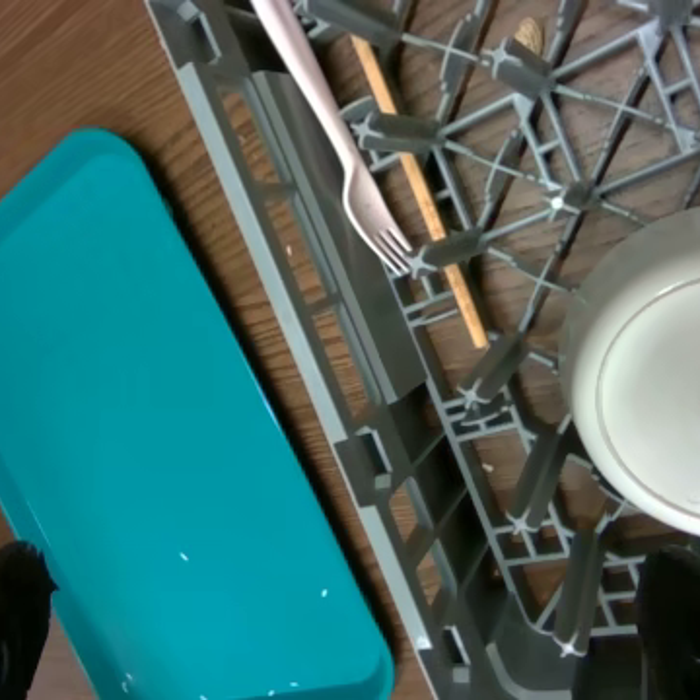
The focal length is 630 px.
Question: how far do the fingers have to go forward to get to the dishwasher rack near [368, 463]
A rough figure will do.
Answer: Around 153 millimeters to go.

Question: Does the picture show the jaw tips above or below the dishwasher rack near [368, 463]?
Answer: The jaw tips appear below the dishwasher rack near [368, 463] in the picture.

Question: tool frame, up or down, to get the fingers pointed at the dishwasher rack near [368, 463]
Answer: The gripper should go down.

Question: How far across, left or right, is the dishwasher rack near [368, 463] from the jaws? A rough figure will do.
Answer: Just about 10 millimeters right.

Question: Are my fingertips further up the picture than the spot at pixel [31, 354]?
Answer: No.

